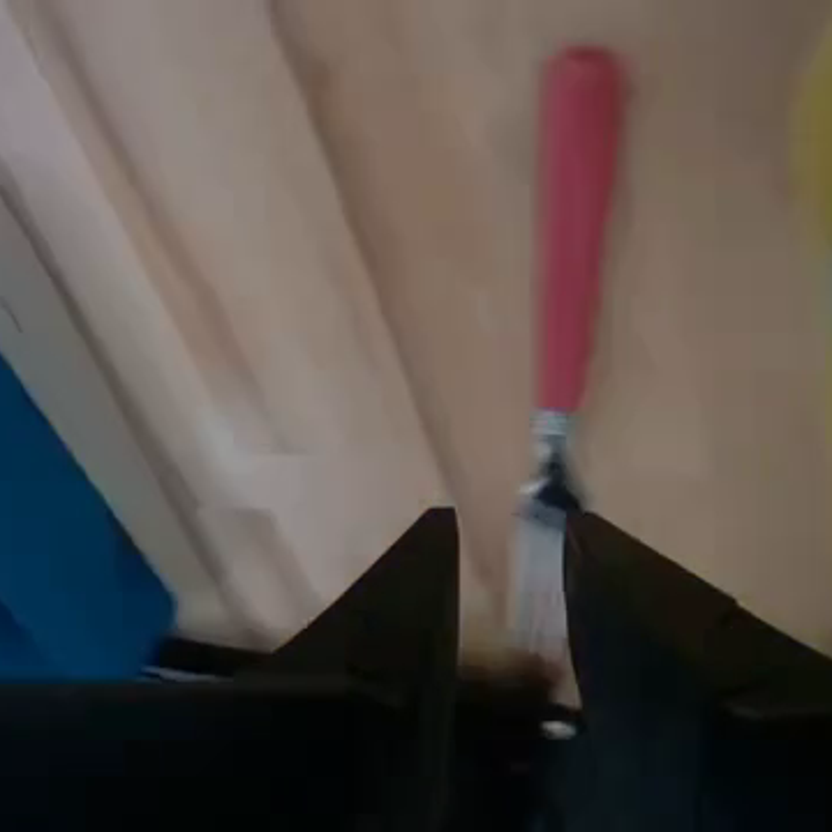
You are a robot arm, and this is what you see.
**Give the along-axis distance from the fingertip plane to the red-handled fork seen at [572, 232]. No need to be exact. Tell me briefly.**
0.10 m.

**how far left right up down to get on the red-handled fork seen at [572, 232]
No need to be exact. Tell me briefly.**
Correction is 0.02 m to the right and 0.04 m up.

